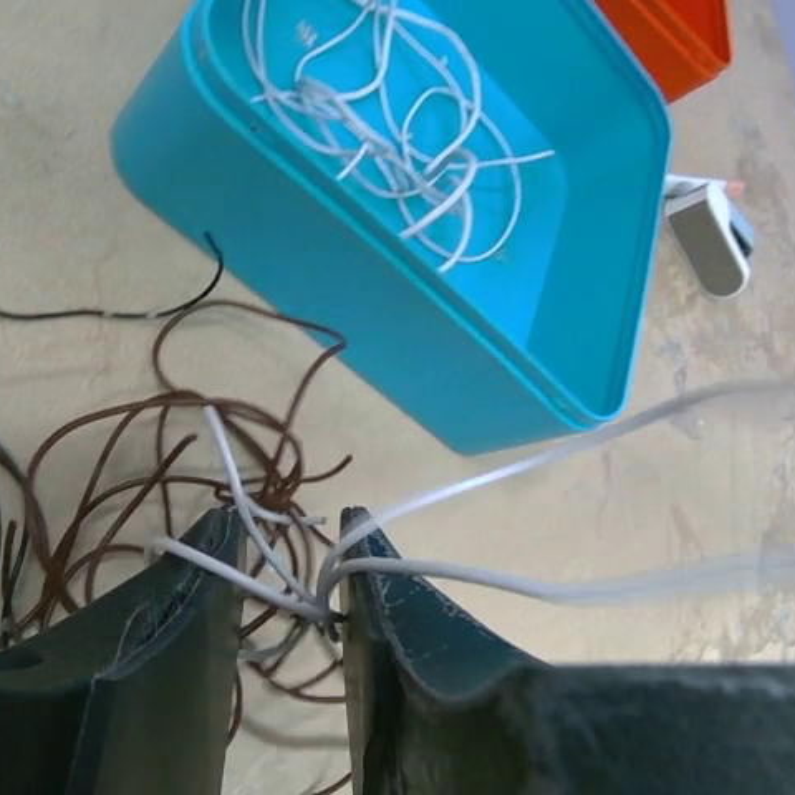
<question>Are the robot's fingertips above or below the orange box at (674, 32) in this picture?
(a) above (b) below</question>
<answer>b</answer>
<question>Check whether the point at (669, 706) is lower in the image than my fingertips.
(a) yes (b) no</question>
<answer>a</answer>
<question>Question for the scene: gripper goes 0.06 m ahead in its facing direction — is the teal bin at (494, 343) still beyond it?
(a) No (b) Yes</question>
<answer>b</answer>
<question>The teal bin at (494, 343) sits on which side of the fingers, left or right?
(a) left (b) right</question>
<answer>b</answer>
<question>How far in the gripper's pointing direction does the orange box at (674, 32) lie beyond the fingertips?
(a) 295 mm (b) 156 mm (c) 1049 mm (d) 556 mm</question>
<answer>a</answer>
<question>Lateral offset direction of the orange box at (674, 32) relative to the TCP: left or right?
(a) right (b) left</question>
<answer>a</answer>
